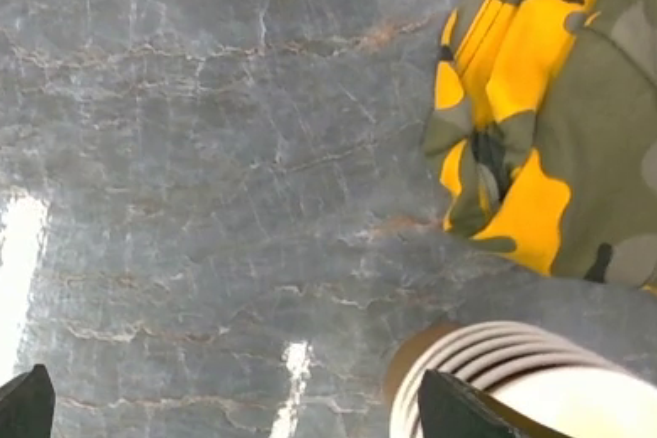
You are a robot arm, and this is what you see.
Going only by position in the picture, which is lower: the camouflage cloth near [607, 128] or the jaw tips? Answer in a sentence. The jaw tips are lower in the picture.
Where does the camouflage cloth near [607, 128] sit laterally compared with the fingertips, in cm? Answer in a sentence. The horizontal offset in the image from the tool tip to the camouflage cloth near [607, 128] is 18.0 cm to the right.
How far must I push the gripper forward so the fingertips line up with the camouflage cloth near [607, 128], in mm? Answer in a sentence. Only counting the approach direction, the camouflage cloth near [607, 128] is forward of the fingertip plane by 186 mm.
